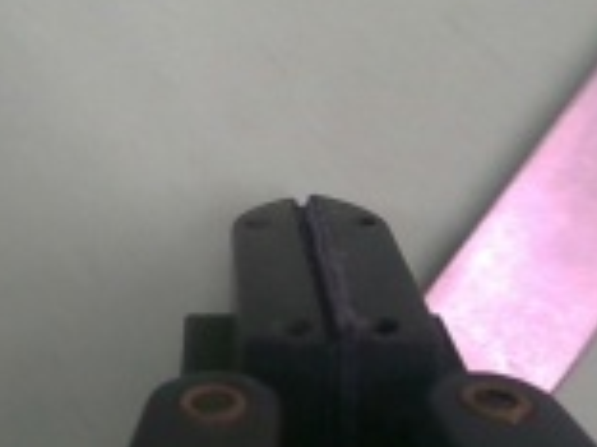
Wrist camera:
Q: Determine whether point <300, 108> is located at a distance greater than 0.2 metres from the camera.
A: Nope.
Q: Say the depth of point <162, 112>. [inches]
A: About 4.5 inches.
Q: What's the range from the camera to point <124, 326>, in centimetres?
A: About 11.1 centimetres.
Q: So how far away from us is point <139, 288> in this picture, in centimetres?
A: About 11.2 centimetres.
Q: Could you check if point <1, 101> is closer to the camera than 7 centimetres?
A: Nope.
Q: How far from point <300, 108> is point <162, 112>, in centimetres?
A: About 1.9 centimetres.
